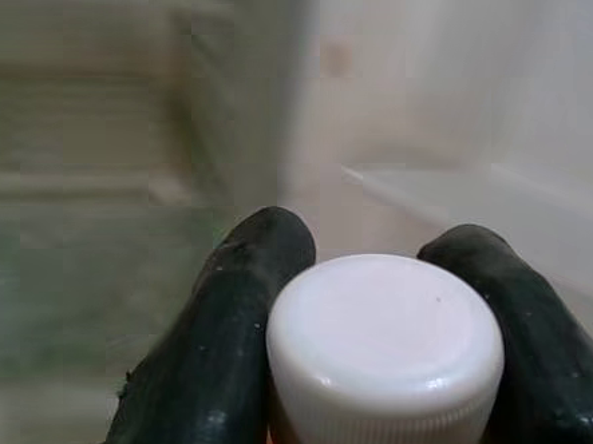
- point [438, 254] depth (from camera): 8.9 centimetres
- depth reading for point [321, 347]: 6.1 centimetres
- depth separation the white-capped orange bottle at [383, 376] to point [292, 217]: 4.0 centimetres
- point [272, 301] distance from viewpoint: 7.0 centimetres
